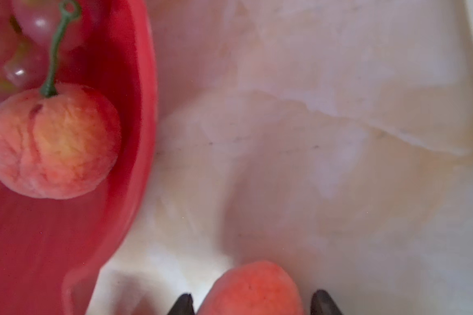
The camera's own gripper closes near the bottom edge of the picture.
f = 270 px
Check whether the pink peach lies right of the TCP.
no

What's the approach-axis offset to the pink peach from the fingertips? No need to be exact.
roughly 2 cm

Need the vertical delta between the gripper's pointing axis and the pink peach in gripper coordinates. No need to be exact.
up by 5 cm

